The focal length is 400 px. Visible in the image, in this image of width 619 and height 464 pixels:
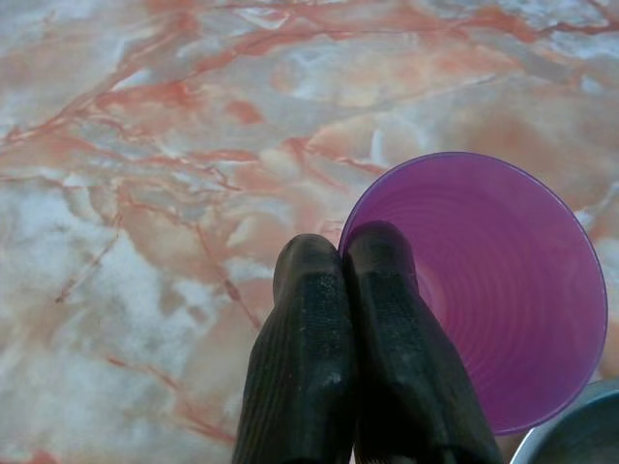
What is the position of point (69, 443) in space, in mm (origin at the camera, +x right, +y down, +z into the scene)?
(-98, 85, 160)

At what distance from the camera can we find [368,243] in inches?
3.50

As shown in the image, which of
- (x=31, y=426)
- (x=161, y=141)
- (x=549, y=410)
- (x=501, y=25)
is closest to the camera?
(x=549, y=410)

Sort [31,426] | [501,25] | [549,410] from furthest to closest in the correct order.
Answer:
[501,25] > [31,426] > [549,410]

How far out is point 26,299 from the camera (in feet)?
0.619

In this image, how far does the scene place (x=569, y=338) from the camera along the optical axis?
11.3cm

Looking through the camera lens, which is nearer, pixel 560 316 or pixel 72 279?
pixel 560 316

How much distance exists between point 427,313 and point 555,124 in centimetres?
29.2

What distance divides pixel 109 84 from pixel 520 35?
13.67 inches

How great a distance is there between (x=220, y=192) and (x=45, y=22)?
8.63 inches

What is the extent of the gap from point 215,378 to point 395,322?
5.45 inches

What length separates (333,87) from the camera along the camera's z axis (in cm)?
29.0

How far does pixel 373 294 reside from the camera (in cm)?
6.8

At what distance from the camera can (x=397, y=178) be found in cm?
11.4

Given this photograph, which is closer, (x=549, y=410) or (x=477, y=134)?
(x=549, y=410)

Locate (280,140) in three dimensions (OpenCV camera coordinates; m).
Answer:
(-0.020, -0.061, 0.257)

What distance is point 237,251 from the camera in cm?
21.2

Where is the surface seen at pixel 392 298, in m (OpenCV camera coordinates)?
(0.014, 0.011, 0.067)

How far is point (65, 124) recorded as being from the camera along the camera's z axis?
25.0cm

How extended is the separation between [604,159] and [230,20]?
305 mm

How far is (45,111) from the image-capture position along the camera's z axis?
0.254m

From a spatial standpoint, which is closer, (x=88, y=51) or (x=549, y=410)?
(x=549, y=410)

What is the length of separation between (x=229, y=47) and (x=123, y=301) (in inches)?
8.36
